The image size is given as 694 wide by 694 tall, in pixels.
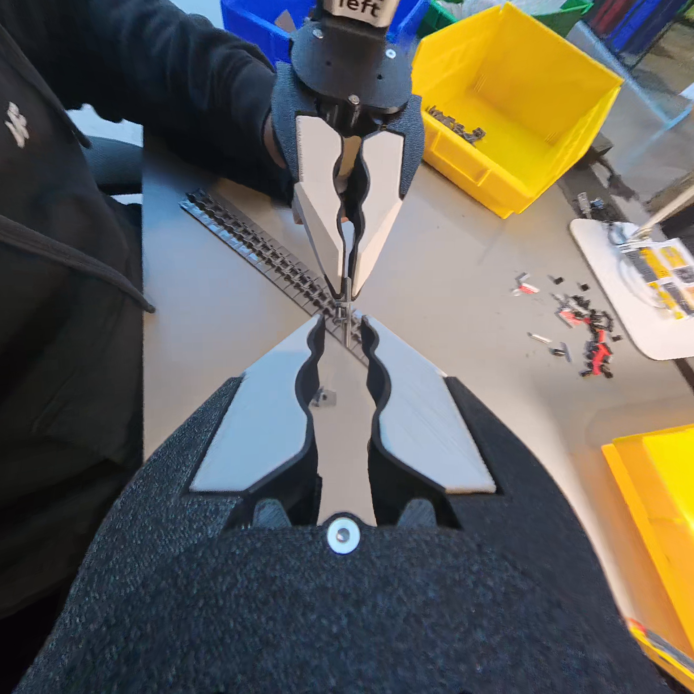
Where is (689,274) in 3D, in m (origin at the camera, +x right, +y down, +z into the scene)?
(0.541, -0.115, 0.461)

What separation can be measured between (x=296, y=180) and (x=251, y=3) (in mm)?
419

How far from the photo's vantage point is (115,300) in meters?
0.206

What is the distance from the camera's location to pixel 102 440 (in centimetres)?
19.1

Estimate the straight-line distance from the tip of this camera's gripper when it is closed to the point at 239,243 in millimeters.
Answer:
184

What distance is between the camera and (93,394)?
0.188 m

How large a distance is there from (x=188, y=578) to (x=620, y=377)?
445 mm

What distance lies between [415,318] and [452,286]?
6.8 centimetres

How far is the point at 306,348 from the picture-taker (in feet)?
0.356

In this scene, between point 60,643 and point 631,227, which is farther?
point 631,227

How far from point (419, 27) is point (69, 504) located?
32.71 inches

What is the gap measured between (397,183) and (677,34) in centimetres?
639.8

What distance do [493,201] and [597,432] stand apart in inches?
11.69

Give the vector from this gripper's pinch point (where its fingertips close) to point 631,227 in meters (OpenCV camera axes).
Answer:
(0.455, -0.176, 0.313)

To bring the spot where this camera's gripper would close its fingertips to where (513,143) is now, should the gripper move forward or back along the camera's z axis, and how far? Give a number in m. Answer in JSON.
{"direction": "forward", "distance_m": 0.328}

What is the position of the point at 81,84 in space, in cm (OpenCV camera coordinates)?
(-24.0, -23.7, 26.3)

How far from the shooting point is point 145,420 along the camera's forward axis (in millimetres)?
204

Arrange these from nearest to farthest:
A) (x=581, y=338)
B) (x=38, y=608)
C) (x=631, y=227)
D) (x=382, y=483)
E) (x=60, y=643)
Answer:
(x=60, y=643), (x=382, y=483), (x=38, y=608), (x=581, y=338), (x=631, y=227)

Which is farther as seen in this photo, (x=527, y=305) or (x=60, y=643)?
(x=527, y=305)

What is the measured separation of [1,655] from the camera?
25.1 cm

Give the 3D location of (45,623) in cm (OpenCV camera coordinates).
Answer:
(-24.3, 22.3, 23.5)

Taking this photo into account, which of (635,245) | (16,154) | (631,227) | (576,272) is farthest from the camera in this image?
(631,227)

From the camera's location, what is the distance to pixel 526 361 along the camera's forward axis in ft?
1.020

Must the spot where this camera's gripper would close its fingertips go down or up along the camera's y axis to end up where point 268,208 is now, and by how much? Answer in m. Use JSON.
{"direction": "up", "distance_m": 0.131}

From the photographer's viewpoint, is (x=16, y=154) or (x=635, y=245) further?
(x=635, y=245)

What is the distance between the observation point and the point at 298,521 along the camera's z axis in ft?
0.666

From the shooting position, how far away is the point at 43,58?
0.774ft
